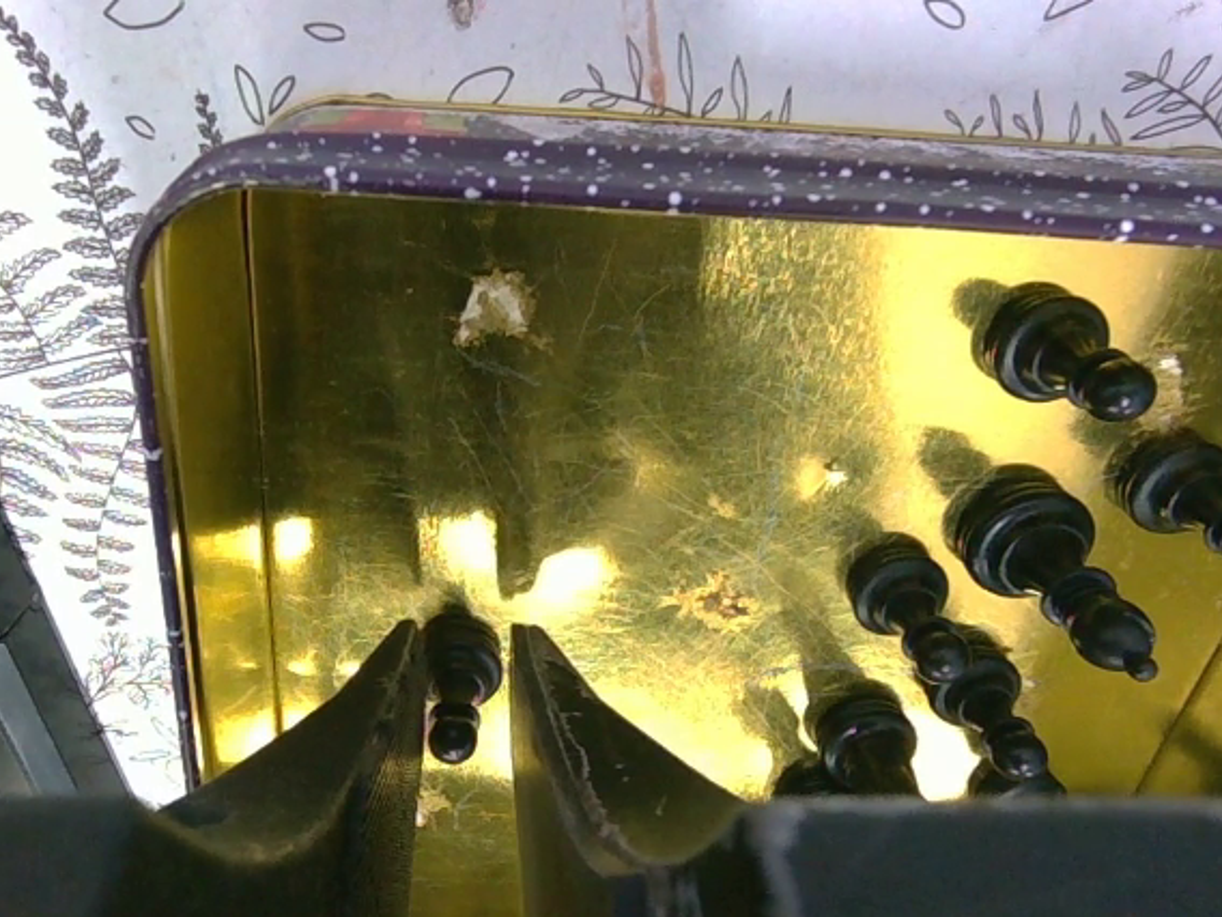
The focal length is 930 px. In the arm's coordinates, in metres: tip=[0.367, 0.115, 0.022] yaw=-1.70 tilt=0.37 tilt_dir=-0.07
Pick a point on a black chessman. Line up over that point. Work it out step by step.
Black chessman: at (1177, 472)
Where the gripper would land: (470, 595)
Gap right in the image ≈ 0.107 m
Gap up in the image ≈ 0.027 m
Image right, in the arm's axes = (cos(yaw), sin(yaw)) = (cos(-1.70), sin(-1.70)) = (-0.129, -0.992)
Image up, in the arm's axes = (-sin(yaw), cos(yaw)) = (0.992, -0.129)
Move = gap right * image right + gap up * image up = 0.107 * (-0.129, -0.992) + 0.027 * (0.992, -0.129) = (0.013, -0.110) m
Target = tip + move = (0.367, 0.115) + (0.013, -0.110) = (0.380, 0.005) m
Length of the move = sqrt(0.013^2 + (-0.110)^2) = 0.111 m
Lined up before moving (within 0.02 m)? 0.111 >= 0.02, so no
